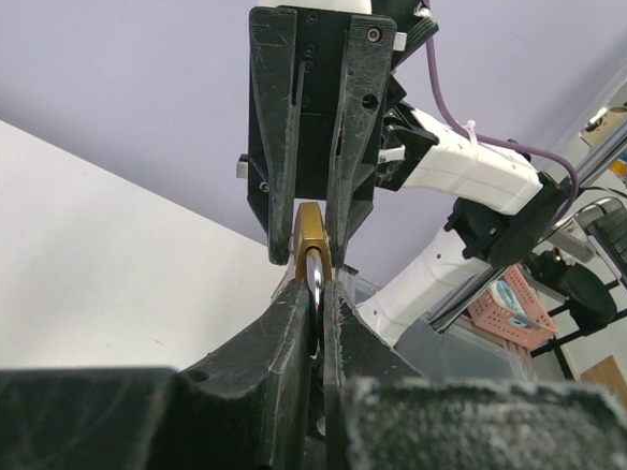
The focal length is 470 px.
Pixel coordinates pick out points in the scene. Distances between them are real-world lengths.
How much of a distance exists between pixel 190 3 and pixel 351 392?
800 mm

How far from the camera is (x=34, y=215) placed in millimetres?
712

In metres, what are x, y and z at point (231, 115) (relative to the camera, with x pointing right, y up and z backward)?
(-0.140, 0.206, -0.808)

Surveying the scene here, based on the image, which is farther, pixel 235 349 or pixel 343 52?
pixel 343 52

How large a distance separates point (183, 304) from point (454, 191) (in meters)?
0.465

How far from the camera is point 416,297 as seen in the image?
1.949 ft

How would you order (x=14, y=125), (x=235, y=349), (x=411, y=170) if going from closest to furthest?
(x=235, y=349) → (x=411, y=170) → (x=14, y=125)

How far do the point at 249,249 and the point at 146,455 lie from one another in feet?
2.853

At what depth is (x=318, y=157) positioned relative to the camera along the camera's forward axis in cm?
25.6

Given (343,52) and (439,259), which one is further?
(439,259)

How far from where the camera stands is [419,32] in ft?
0.979

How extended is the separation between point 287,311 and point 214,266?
724 mm

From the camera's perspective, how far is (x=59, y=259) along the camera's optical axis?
679 millimetres

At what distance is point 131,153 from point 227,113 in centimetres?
20.7

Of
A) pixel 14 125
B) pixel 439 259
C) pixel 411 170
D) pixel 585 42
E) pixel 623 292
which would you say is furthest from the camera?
pixel 623 292

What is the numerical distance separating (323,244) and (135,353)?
559 millimetres

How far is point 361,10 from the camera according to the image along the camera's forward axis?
0.231m

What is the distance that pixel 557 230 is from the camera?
0.876 m

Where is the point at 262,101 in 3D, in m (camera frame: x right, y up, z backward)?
(-0.024, 0.063, -0.220)

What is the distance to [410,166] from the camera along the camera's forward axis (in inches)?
14.78

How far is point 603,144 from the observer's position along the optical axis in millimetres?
754

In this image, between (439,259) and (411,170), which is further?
(439,259)

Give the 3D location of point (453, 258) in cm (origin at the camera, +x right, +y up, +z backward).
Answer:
(17.0, -2.8, -55.7)
